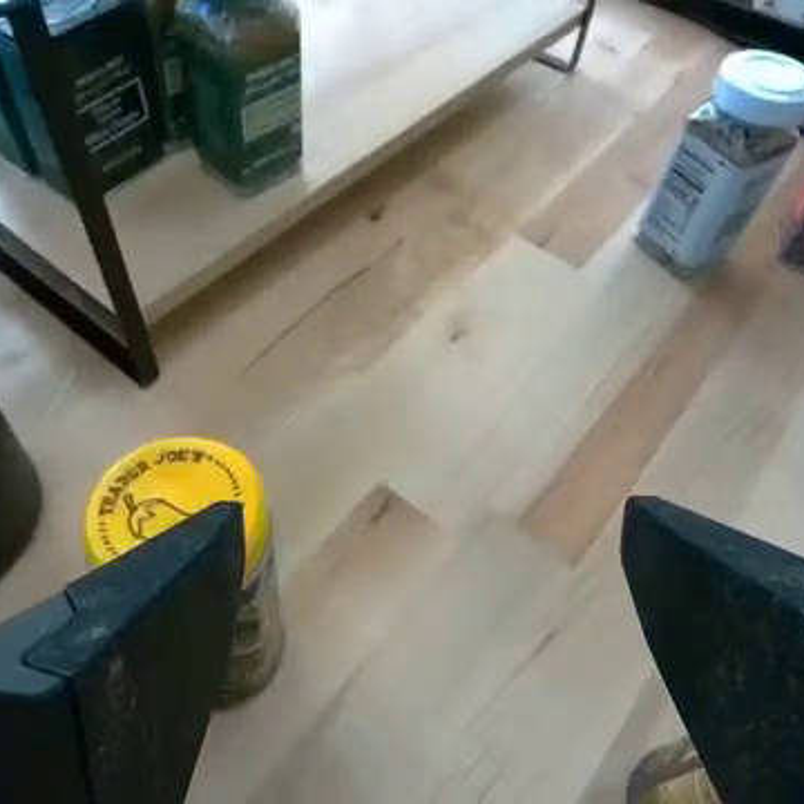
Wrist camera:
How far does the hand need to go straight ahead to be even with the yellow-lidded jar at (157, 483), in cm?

The yellow-lidded jar at (157, 483) lies ahead of the gripper tips, along the gripper axis, by 8.3 centimeters.

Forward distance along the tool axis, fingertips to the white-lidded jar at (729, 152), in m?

Measured along the approach axis, the fingertips are short of the white-lidded jar at (729, 152) by 0.273 meters.

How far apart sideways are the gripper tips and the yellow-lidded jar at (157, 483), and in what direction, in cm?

The lateral move that lines the hand up with the yellow-lidded jar at (157, 483) is 6.5 centimeters left.

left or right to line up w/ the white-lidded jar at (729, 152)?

To line up with the white-lidded jar at (729, 152), the gripper must shift right.

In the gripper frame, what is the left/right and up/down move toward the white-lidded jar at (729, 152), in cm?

The alignment correction needed for the white-lidded jar at (729, 152) in the end effector's frame is 16.8 centimeters right and 5.3 centimeters up.

